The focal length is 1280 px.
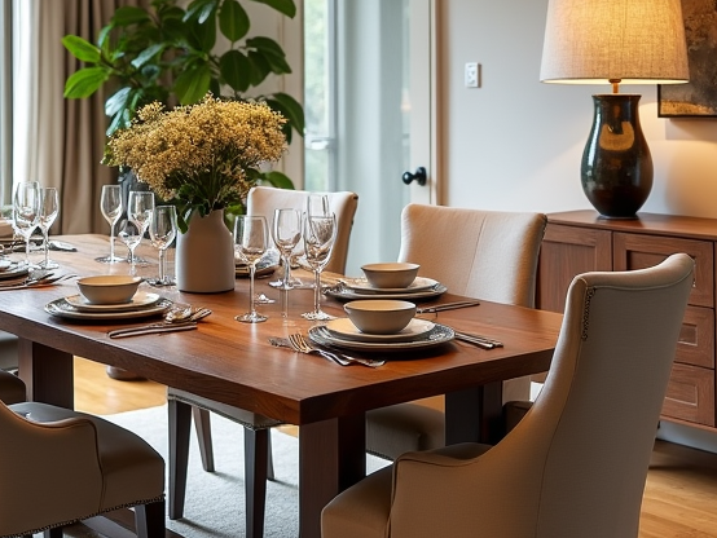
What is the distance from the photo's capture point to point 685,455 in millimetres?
4357

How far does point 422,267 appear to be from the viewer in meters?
3.53

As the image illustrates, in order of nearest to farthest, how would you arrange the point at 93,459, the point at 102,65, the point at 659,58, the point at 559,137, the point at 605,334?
the point at 605,334 → the point at 93,459 → the point at 659,58 → the point at 559,137 → the point at 102,65

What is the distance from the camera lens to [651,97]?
14.7ft

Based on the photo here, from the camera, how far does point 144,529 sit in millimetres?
2707

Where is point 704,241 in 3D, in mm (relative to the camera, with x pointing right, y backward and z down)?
(1015, -3834, -82)

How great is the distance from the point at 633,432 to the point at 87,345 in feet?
3.51

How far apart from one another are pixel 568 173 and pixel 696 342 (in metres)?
1.06

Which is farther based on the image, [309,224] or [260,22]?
[260,22]

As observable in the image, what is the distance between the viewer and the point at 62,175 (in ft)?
21.4

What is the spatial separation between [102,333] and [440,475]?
800 millimetres

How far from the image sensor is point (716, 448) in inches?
172

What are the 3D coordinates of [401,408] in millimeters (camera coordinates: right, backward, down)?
(102, -3061, 331)

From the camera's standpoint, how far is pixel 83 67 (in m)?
6.34

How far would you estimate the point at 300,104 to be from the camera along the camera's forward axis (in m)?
5.93

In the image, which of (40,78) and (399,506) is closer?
(399,506)

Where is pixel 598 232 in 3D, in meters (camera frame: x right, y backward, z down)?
(0.76, -4.10, -0.12)

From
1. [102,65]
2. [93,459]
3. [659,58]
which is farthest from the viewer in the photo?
[102,65]

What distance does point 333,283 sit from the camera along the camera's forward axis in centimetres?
317

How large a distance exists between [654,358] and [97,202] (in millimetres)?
4972

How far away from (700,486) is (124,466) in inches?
83.0

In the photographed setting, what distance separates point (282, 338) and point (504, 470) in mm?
615

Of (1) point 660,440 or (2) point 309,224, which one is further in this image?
(1) point 660,440
